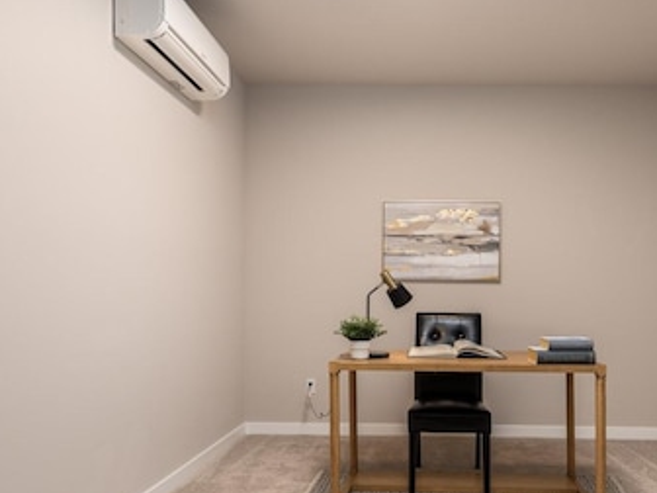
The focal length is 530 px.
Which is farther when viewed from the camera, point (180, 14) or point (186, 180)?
point (186, 180)

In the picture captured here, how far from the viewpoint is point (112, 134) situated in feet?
8.76

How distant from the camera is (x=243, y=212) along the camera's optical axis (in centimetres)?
442

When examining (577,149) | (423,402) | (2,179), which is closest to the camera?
(2,179)

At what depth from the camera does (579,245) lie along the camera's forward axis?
12.9 ft

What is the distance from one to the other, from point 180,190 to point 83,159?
0.89 m

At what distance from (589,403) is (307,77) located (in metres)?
3.32

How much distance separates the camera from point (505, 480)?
276 centimetres

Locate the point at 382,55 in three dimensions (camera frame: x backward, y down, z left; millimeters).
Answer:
(-3865, -1303, -410)

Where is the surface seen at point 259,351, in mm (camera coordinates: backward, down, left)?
(-4322, 857, 527)

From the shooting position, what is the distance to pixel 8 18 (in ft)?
6.90

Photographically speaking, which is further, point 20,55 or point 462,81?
point 462,81

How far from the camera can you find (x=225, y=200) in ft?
13.3

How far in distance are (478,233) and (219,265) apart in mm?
1944

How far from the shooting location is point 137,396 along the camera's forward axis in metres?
2.73

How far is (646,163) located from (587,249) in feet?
2.67

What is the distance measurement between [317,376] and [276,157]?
1773 millimetres

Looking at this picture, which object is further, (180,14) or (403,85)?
(403,85)

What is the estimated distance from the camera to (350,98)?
440 centimetres

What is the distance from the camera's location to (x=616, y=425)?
3.70 m

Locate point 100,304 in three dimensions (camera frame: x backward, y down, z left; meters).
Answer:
(-2.49, 0.27, 0.96)

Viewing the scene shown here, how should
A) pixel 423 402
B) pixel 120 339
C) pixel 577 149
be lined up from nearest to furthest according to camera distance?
pixel 120 339 → pixel 423 402 → pixel 577 149

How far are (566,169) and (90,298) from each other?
11.1 ft
